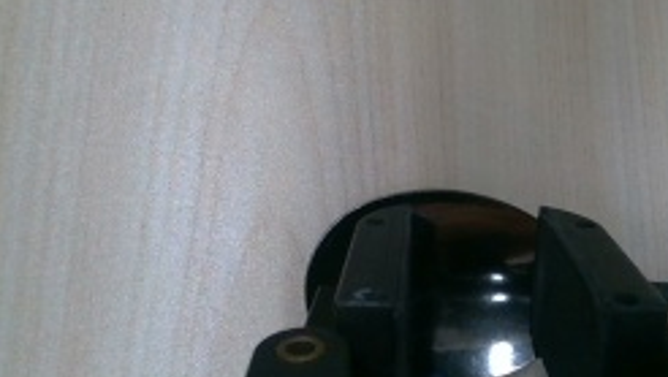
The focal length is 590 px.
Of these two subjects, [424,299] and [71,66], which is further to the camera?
[71,66]

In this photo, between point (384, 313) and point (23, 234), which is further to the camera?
point (23, 234)

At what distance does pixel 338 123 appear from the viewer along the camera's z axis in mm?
120

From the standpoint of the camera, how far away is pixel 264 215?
0.382ft

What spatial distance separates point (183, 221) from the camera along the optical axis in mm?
117

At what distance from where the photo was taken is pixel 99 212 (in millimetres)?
117

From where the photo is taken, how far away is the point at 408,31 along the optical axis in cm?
12.4

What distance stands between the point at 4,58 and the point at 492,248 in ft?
0.33

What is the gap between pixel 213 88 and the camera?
122 millimetres

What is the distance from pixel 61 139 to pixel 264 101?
0.127 ft

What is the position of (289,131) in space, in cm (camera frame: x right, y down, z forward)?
(-0.8, -1.1, 12.0)

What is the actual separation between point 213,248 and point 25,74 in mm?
49

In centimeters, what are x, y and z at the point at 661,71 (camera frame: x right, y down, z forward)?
(7.2, -2.6, 12.2)

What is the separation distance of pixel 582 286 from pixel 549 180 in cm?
5.1

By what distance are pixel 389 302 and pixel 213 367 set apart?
5.5cm

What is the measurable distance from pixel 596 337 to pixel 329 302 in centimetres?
3.5

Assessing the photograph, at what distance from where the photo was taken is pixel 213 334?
112 millimetres

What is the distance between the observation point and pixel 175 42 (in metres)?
0.12

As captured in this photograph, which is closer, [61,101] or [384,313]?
[384,313]

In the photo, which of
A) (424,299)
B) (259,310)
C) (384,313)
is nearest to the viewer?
(384,313)

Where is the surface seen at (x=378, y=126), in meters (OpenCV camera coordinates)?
(0.009, -0.013, 0.120)

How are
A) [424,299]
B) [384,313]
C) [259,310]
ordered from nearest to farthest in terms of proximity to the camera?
[384,313], [424,299], [259,310]

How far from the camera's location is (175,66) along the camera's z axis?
0.12 meters
